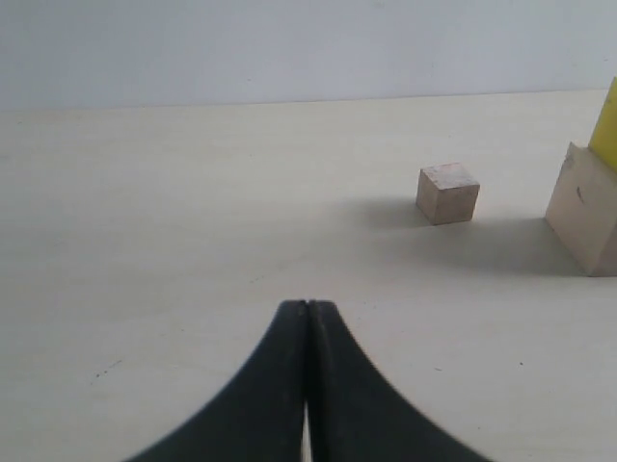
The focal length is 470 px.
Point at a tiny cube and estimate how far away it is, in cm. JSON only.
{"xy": [447, 192], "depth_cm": 41.7}
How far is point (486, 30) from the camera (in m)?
0.63
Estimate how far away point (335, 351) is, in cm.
9.0
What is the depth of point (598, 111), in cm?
63.4
